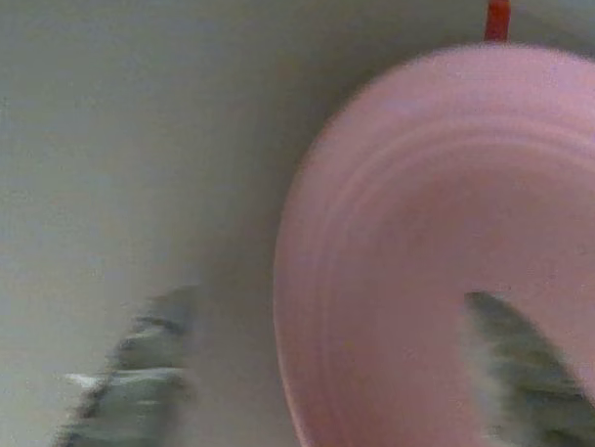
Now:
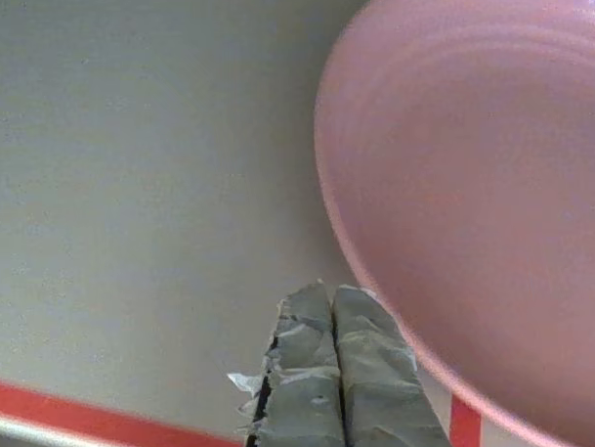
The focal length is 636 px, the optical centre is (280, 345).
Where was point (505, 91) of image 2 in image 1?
[515, 208]
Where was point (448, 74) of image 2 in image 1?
[454, 184]
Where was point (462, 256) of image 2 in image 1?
[448, 417]
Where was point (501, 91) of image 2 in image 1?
[511, 207]
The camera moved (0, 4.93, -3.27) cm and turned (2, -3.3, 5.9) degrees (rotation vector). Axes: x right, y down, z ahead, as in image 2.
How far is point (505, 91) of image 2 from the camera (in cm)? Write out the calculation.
Match in image 1: (515, 208)
Lens distortion: small
Without the rotation = (515, 208) rotated by (-2, 3.3, -5.9) degrees = (541, 203)
Shift in y = 203 − 91 = 112 px
Pixels from centre = 203 − 345 = -142 px
Depth = (focal length × move down − pixels from centre × move ahead) / shift = (636 × 4.93 − (-142) × (-3.27)) / 112 = (3135.48 − 464.34) / 112 = 2671.14 / 112 = 23.8 cm
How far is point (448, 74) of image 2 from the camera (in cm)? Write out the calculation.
Match in image 1: (454, 184)
Lens distortion: small
Without the rotation = (454, 184) rotated by (-2, 3.3, -5.9) degrees = (476, 186)
Shift in y = 186 − 74 = 112 px
Pixels from centre = 186 − 345 = -159 px
Depth = (focal length × move down − pixels from centre × move ahead) / shift = (636 × 4.93 − (-159) × (-3.27)) / 112 = (3135.48 − 519.93) / 112 = 2615.55 / 112 = 23.4 cm
